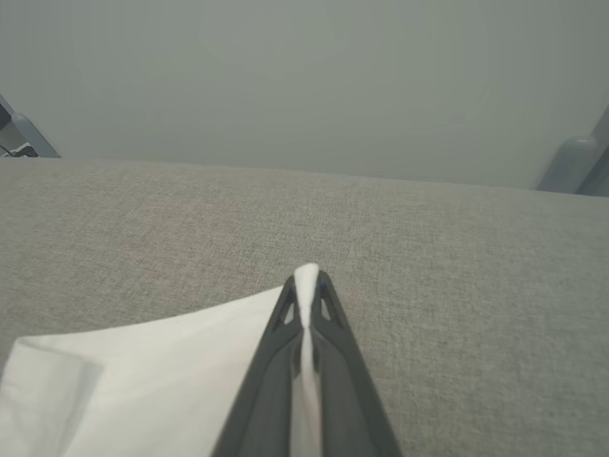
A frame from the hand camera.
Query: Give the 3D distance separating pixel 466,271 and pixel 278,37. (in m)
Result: 0.333
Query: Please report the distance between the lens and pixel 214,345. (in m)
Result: 0.136
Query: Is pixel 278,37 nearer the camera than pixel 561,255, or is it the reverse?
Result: pixel 561,255
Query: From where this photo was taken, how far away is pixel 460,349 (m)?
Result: 0.134
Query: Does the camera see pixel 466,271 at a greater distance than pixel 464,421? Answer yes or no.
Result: yes
